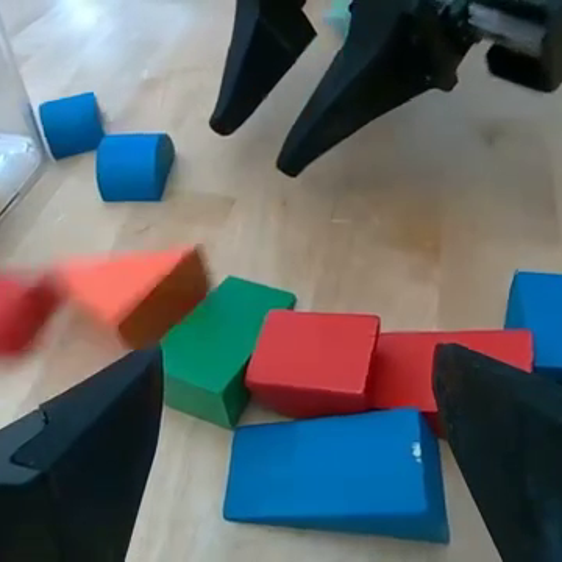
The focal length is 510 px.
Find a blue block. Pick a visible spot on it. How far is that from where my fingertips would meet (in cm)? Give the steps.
Where the fingertips would meet: pixel (294, 375), depth ≈ 11.0 cm
Blue block: pixel (339, 473), depth ≈ 13.7 cm
Ahead = object depth - fingertip depth = 13.7 - 11.0 = 2.7 cm
Right of the fingertips ≈ 1.5 cm
Down from the fingertips ≈ 3.2 cm
Total distance = sqrt(ahead^2 + right^2 + down^2) = sqrt(2.7^2 + 1.5^2 + 3.2^2) = 4.4 cm
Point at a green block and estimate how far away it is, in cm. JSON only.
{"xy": [209, 342], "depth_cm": 16.7}
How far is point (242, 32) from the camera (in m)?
0.221
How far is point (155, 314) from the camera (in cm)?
17.3
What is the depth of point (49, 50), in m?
0.367
